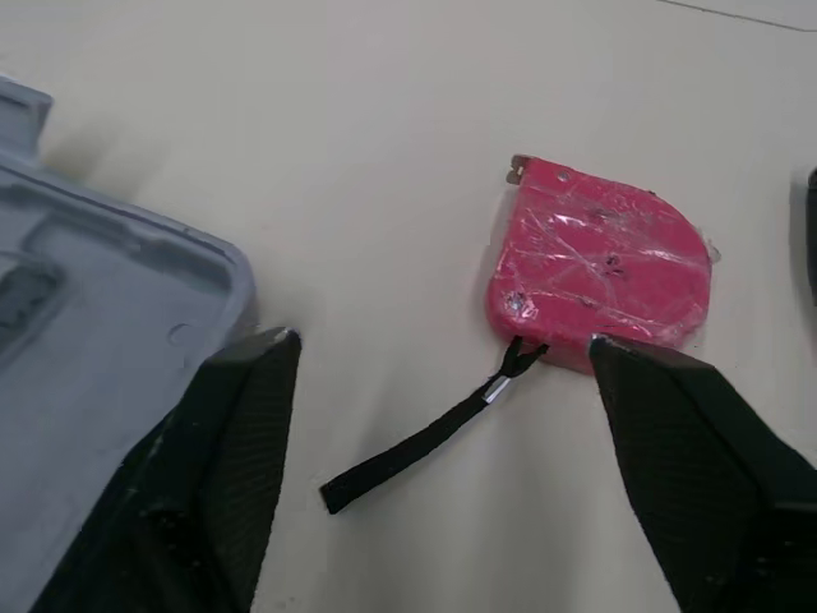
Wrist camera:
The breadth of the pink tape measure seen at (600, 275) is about 5.5 cm.
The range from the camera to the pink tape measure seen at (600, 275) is 13.2 cm.
